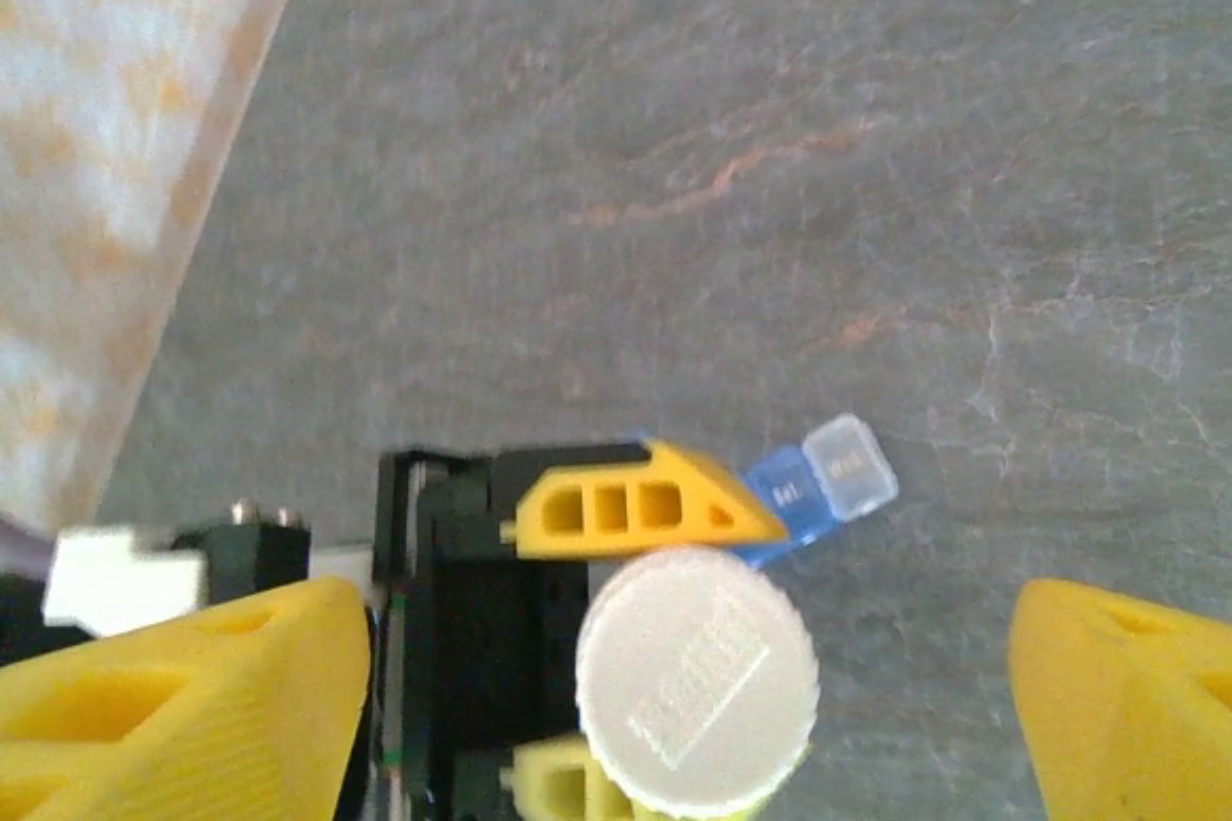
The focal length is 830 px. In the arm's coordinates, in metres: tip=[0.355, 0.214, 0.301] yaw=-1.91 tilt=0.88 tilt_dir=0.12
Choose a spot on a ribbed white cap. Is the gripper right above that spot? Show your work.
Ribbed white cap: at (699, 669)
Spot straight below the gripper: (1017, 583)
Offset right in the picture ~ -0.022 m
Offset up in the picture ~ -0.010 m
Picture right, in the arm's axes = (cos(yaw), sin(yaw)) = (cos(-1.91), sin(-1.91)) = (-0.333, -0.943)
Picture up, in the arm's axes = (-sin(yaw), cos(yaw)) = (0.943, -0.333)
Move = offset right * picture right + offset up * picture up = -0.022 * (-0.333, -0.943) + (-0.010) * (0.943, -0.333) = (-0.002, 0.024) m
New position = tip + move = (0.355, 0.214) + (-0.002, 0.024) = (0.353, 0.238) m
Length of the move = sqrt((-0.002)**2 + 0.024**2) = 0.024 m
Lined up (within 0.02 m)? 0.024 >= 0.02, so no
